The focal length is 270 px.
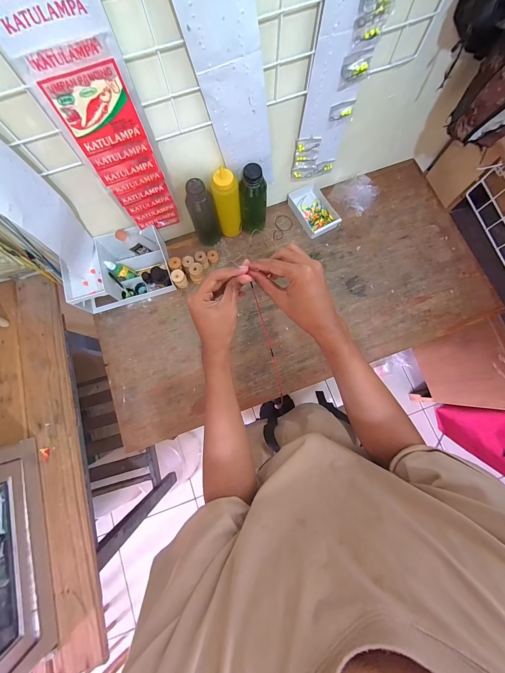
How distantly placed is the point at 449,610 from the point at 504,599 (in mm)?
35

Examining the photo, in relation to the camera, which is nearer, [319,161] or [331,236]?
[319,161]

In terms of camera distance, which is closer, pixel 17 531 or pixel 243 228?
pixel 17 531

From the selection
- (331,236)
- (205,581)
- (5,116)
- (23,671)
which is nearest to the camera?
(205,581)

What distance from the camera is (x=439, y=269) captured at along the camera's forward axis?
27.22 inches

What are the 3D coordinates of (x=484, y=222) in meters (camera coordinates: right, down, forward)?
(0.617, -0.304, 0.704)

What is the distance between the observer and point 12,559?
1.487ft

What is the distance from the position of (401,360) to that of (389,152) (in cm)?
96.3

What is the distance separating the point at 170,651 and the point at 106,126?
58.3 cm

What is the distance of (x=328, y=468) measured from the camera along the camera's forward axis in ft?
1.210

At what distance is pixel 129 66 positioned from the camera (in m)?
0.347

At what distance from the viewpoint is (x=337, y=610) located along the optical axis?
0.197 metres

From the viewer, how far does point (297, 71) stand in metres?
0.439

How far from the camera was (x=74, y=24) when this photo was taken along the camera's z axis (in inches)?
11.38

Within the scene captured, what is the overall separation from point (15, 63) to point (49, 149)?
127 millimetres

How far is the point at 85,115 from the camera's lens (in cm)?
36.3

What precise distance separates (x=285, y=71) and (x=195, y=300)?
435 millimetres

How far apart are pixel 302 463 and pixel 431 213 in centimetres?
74.0

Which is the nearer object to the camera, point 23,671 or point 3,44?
point 3,44

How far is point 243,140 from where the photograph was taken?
0.501m

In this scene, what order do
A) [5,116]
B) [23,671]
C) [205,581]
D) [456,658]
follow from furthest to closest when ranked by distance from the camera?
[23,671] > [5,116] > [205,581] > [456,658]

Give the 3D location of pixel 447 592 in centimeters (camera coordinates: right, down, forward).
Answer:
(13.2, 17.3, 18.7)

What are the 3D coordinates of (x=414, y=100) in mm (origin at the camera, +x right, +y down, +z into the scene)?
(350, -513, 565)
